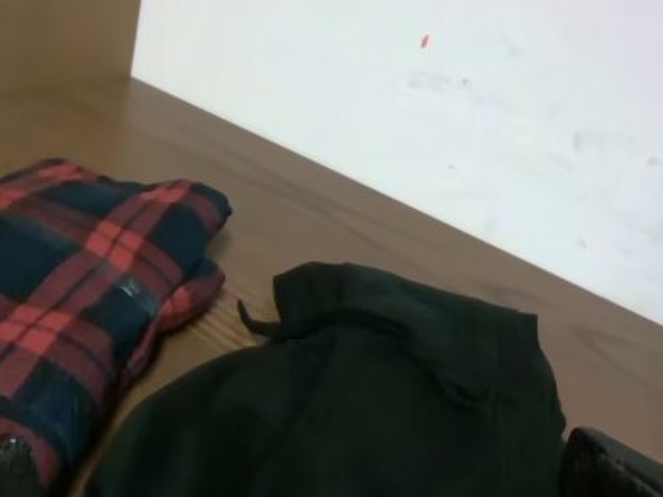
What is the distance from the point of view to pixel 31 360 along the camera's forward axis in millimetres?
224

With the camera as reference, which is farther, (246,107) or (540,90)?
(246,107)

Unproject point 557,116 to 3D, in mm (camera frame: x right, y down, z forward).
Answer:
(220, -130, 564)

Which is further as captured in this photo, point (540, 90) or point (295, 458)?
point (540, 90)

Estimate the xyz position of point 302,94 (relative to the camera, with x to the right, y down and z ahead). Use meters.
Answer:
(-0.035, -0.179, 0.646)

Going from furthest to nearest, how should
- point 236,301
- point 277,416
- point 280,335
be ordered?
1. point 236,301
2. point 280,335
3. point 277,416

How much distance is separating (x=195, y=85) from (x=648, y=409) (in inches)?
23.21

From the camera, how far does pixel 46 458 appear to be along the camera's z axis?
0.205 meters

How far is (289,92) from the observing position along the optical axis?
65.1 centimetres

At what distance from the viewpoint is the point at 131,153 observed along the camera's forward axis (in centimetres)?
53.1

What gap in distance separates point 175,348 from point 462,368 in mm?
175

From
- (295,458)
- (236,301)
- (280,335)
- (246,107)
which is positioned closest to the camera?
(295,458)

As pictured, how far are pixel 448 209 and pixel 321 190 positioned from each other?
14.7 centimetres

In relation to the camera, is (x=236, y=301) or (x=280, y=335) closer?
(x=280, y=335)

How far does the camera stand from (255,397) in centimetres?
27.1

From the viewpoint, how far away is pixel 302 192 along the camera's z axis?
22.81 inches

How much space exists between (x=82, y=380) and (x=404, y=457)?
0.151m

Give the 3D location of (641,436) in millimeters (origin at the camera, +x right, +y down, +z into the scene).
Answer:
(225, 138, 414)

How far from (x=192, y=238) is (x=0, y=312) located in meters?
0.131

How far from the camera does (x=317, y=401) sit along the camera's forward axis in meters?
0.267

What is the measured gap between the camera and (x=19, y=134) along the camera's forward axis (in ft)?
1.621

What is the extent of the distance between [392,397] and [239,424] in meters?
0.081

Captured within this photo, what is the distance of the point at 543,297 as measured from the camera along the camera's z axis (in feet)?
1.808
